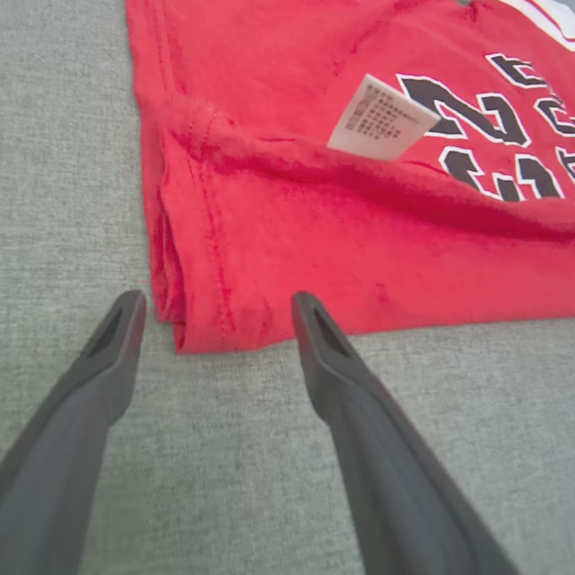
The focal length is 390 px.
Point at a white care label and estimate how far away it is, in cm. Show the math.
Location: (381, 118)
Opposite edges: (367, 157), (403, 95)
Apparent size = √((403 - 367)² + (157 - 95)²) = 72 px
Actual size ≈ 2.6 cm
Depth = focal length × actual size / apparent size = 390 × 2.6 / 72 = 14.1 cm
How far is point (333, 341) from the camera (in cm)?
8.8
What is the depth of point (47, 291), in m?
0.120
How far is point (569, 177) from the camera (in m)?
0.213
